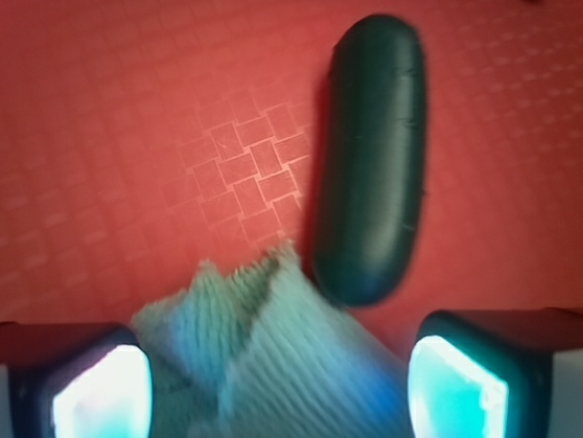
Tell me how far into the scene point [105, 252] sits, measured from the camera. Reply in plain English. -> From where the picture was taken, point [105, 252] is about 3.4 in away.
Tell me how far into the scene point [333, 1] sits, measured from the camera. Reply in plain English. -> From where the picture was taken, point [333, 1] is about 4.3 in away.
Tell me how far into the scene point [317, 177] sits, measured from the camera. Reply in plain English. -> From where the picture was taken, point [317, 177] is about 3.9 in away.
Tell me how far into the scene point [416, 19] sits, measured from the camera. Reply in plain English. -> From where the picture was taken, point [416, 19] is about 4.5 in away.
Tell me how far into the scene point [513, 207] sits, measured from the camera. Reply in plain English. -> From where the picture was taken, point [513, 207] is about 4.4 in away.
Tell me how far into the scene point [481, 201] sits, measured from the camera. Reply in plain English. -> From where the picture was taken, point [481, 201] is about 4.3 in away.
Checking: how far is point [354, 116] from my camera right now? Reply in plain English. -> In camera coordinates, point [354, 116] has a depth of 3.3 in.
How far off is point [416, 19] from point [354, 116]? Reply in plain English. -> The segment joining point [354, 116] and point [416, 19] has a length of 2.2 in.
